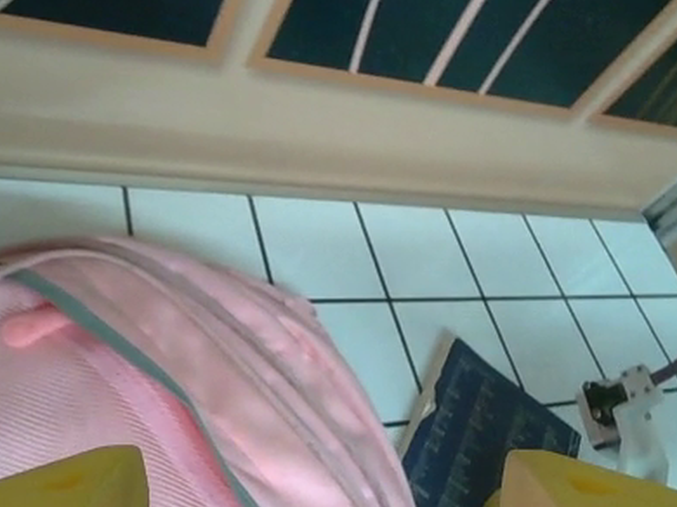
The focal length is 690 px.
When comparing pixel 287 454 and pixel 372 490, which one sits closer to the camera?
pixel 287 454

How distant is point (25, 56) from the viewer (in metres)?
0.414

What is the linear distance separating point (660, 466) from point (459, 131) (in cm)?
31.7

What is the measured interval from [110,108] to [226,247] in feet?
0.422

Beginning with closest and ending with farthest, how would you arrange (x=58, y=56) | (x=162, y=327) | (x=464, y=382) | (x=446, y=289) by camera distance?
(x=162, y=327), (x=58, y=56), (x=464, y=382), (x=446, y=289)

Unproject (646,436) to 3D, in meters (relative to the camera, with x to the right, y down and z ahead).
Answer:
(0.182, 0.108, 0.413)

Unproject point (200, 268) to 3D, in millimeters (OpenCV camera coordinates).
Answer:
(-76, 8, 374)

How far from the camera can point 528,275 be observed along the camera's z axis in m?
0.651

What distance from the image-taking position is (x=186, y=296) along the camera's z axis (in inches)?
13.39

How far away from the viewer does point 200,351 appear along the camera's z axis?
314 millimetres

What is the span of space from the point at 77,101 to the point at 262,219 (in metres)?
0.164

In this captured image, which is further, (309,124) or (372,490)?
(309,124)

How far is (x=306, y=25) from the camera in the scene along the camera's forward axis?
46.1 cm

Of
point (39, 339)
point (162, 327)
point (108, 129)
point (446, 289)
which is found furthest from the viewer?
point (446, 289)

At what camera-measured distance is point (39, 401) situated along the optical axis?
268 mm

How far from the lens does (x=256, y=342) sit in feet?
1.166

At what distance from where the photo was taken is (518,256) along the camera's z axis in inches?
25.98

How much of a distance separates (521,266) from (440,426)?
0.221 m

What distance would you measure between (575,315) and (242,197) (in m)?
0.330

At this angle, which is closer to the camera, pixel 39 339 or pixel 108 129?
pixel 39 339

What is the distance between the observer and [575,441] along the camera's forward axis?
21.66 inches

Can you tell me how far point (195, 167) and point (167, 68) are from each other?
9.4 cm

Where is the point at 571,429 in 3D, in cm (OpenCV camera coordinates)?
(18.5, 14.0, 55.5)
